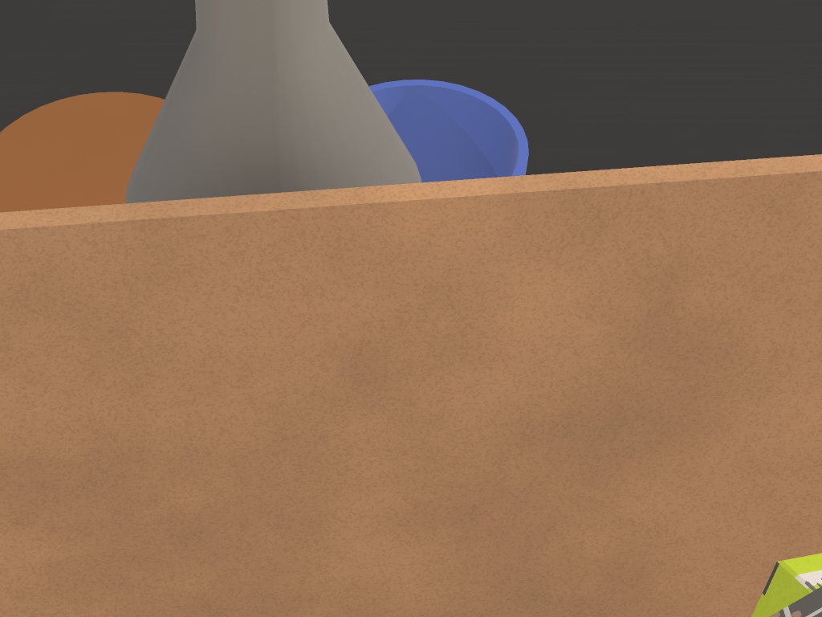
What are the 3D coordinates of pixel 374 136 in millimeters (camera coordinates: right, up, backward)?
(-9, 42, -556)

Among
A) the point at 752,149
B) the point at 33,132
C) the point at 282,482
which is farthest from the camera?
the point at 752,149

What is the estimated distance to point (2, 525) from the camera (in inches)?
23.12

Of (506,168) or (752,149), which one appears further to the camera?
(752,149)

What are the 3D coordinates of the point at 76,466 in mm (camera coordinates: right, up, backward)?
(-85, -40, -575)

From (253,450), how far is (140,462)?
29 mm

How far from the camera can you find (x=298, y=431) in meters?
0.574

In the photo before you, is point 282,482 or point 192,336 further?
point 282,482

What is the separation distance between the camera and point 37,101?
1161 mm

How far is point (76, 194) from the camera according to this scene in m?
0.693

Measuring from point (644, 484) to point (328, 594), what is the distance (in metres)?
0.092

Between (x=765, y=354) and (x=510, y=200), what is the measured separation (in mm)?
88

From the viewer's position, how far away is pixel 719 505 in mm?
610

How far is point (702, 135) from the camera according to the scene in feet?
3.837

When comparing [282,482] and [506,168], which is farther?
[506,168]

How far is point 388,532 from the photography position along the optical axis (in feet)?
1.982

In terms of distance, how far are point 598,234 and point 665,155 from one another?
2.135 feet

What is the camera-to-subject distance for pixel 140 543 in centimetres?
59.7

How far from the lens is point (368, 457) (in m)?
0.583

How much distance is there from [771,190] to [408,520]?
5.44 inches

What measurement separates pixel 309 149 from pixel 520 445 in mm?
101

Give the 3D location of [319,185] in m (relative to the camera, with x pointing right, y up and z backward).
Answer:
(-0.022, 0.029, -0.545)

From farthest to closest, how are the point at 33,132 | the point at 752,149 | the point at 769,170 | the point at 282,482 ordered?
the point at 752,149
the point at 33,132
the point at 282,482
the point at 769,170
